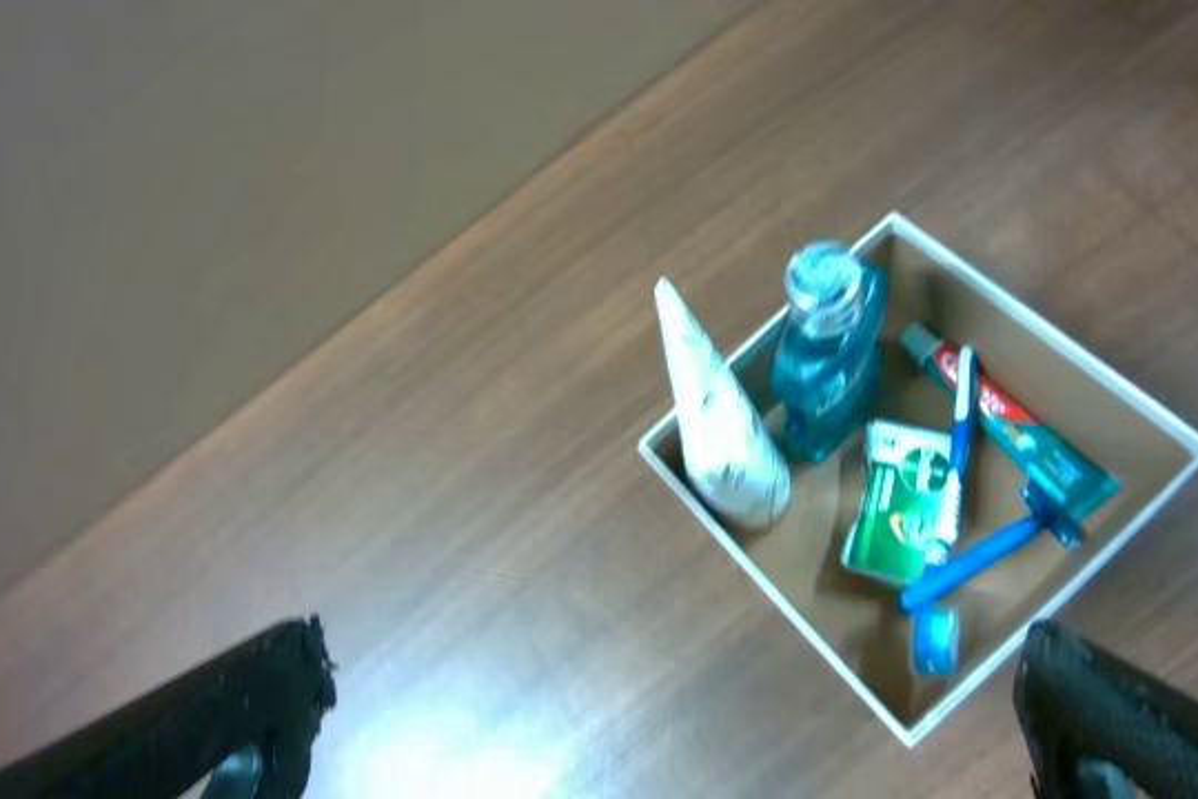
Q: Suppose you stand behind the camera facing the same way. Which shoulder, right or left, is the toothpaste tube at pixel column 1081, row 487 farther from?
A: Left.
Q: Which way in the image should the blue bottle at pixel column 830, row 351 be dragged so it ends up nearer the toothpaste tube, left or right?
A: Right.
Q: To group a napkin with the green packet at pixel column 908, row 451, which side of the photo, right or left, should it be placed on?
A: Right.
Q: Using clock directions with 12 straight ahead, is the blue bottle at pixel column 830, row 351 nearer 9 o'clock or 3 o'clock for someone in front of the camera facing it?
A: 9 o'clock.
